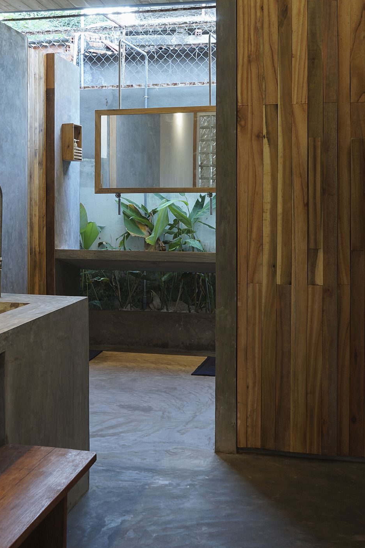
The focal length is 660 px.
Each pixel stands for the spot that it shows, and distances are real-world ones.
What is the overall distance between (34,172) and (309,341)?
2964 millimetres

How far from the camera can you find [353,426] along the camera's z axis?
3.13 m

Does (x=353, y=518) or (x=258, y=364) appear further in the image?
(x=258, y=364)

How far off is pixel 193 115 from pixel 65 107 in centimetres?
109

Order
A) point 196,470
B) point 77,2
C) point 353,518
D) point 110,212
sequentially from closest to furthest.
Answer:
point 353,518 → point 196,470 → point 77,2 → point 110,212

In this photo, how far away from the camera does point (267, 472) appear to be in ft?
9.91

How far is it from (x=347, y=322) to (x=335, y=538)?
3.32 feet

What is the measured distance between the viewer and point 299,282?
10.3 ft

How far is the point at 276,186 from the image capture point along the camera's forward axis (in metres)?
3.14

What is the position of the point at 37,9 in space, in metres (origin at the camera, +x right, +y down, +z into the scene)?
(-1.15, -2.09, 5.15)

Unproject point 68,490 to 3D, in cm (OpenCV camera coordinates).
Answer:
(-30, 57, 177)

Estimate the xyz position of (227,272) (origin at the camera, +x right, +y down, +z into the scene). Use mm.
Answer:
(214, -8, 3216)

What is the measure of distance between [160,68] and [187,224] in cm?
146

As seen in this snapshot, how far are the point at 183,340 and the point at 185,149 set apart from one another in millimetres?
1622

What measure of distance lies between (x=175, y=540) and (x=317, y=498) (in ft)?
2.23

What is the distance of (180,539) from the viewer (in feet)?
7.84

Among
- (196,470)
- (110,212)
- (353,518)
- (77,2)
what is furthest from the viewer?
(110,212)

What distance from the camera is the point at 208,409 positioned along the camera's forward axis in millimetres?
4046

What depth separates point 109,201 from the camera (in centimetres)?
603

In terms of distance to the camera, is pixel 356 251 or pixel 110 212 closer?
pixel 356 251

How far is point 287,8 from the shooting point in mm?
3046

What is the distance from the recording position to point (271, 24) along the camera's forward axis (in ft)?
10.1

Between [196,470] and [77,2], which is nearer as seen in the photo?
[196,470]
